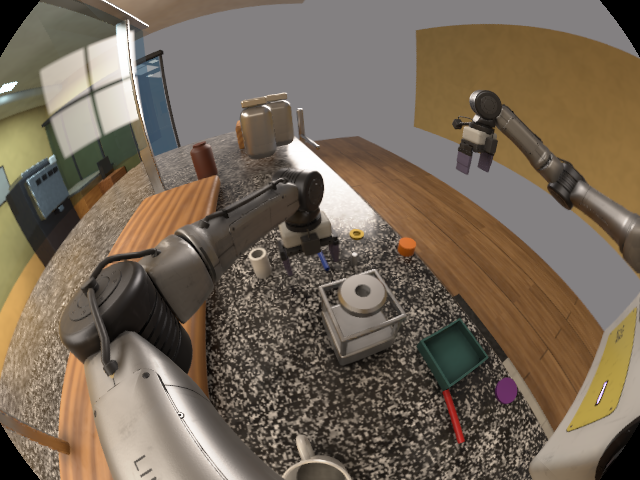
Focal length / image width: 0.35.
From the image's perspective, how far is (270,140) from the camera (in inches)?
38.47

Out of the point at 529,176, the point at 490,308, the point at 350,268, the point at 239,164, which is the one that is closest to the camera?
the point at 350,268

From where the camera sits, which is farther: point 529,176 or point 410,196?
point 529,176

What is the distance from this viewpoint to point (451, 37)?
11.108 feet

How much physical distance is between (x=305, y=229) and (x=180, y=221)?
0.479 metres

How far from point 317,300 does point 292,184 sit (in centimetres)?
24.1

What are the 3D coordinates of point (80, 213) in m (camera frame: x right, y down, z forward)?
(-4.490, -0.497, 2.387)

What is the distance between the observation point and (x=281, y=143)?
3.844 ft

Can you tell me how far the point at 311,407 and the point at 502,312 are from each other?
5.772ft

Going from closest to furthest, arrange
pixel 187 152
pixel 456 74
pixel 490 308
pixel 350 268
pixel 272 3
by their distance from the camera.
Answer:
1. pixel 350 268
2. pixel 490 308
3. pixel 187 152
4. pixel 272 3
5. pixel 456 74

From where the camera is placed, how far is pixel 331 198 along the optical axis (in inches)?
30.15

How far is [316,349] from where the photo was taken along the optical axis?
1.180 feet

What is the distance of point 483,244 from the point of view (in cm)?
185.6

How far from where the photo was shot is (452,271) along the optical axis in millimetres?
1642

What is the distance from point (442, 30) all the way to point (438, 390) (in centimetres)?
755.0

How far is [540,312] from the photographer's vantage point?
45.09 inches

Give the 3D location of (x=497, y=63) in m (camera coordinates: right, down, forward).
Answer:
(4.014, -3.991, 2.693)

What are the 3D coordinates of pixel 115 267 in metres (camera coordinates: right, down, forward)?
(-0.177, 0.024, 0.133)

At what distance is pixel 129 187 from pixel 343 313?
1.796m

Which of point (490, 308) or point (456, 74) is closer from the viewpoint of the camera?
point (490, 308)

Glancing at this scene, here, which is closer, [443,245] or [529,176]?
[443,245]

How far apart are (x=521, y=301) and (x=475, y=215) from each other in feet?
4.240

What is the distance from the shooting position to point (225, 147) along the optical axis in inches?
61.85
